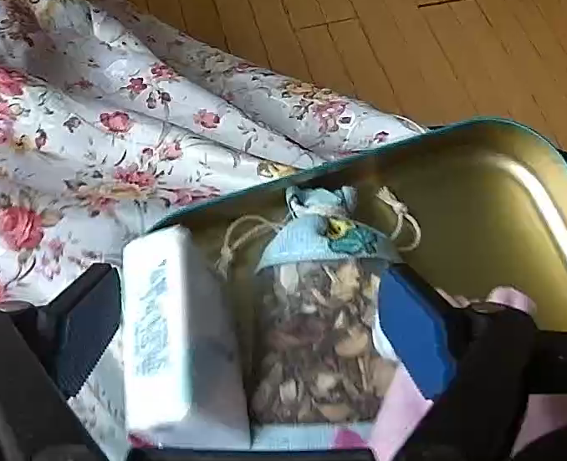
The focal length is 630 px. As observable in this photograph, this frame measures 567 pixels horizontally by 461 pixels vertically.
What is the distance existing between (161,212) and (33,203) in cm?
5.5

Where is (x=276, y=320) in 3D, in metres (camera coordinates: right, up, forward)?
(-0.002, -0.033, 0.227)

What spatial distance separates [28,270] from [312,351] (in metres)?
0.123

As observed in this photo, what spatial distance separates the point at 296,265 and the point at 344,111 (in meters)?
0.183

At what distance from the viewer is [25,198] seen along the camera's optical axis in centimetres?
24.9

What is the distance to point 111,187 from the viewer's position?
27.5 cm

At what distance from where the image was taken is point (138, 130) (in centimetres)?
29.5

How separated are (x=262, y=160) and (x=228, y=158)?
0.052ft

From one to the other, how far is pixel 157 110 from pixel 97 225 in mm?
112

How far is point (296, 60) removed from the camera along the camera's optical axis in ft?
2.514

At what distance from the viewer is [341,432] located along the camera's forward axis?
0.689 feet

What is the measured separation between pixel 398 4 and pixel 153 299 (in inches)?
27.87

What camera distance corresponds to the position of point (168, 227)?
246 millimetres

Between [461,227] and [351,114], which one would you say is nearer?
[461,227]

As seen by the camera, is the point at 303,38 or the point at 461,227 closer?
the point at 461,227

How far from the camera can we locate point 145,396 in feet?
0.660

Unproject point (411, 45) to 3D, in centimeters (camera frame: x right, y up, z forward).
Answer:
(16.9, 23.7, 77.7)

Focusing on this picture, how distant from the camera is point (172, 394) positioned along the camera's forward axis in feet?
0.641

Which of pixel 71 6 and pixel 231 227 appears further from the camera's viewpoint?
pixel 71 6

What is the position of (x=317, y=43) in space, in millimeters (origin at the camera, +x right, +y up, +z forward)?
(45, 239, 778)

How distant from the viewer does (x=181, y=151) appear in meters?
0.295

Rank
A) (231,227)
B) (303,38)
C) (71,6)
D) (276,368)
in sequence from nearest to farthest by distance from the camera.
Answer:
1. (276,368)
2. (231,227)
3. (71,6)
4. (303,38)

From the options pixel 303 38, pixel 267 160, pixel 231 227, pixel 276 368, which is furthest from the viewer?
pixel 303 38
